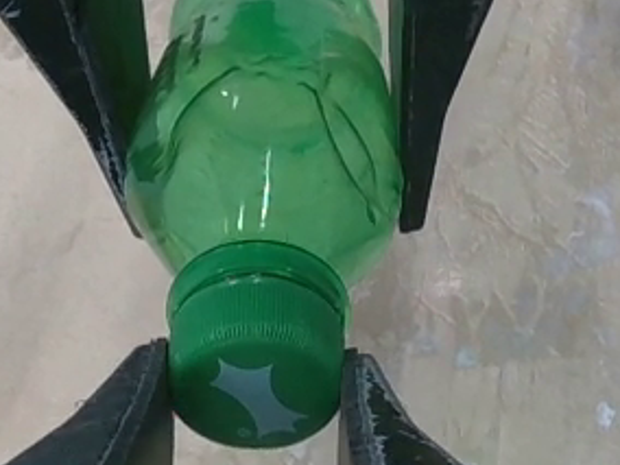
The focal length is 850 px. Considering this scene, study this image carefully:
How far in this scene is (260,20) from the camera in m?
0.187

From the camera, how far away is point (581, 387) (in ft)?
1.007

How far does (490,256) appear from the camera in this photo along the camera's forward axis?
0.340 metres

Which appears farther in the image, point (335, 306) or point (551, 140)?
point (551, 140)

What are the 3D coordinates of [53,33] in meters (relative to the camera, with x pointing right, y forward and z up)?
(-0.050, 0.165, 0.039)

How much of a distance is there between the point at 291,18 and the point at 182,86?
0.031m

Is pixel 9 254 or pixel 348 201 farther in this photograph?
pixel 9 254

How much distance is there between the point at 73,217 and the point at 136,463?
0.326 m

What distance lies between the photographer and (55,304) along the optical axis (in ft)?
1.263

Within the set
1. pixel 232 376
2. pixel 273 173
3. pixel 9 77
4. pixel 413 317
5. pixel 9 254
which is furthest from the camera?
pixel 9 77

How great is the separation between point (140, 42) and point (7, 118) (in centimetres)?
26.9

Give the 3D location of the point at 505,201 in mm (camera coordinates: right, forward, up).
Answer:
(80, 349, 12)

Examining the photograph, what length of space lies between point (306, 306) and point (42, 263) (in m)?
0.290

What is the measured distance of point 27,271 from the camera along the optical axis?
1.306 ft

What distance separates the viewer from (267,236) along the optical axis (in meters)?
0.154

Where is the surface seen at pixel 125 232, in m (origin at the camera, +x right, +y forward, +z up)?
(-0.085, 0.393, 0.000)

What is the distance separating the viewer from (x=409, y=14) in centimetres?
16.2

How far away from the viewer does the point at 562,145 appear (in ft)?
1.162

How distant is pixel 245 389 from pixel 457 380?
0.199m

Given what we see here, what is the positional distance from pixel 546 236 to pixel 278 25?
0.612ft

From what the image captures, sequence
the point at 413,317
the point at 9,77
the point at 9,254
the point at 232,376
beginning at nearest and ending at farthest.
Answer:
the point at 232,376 < the point at 413,317 < the point at 9,254 < the point at 9,77

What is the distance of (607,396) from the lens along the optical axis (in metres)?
0.303

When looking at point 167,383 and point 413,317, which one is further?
point 413,317
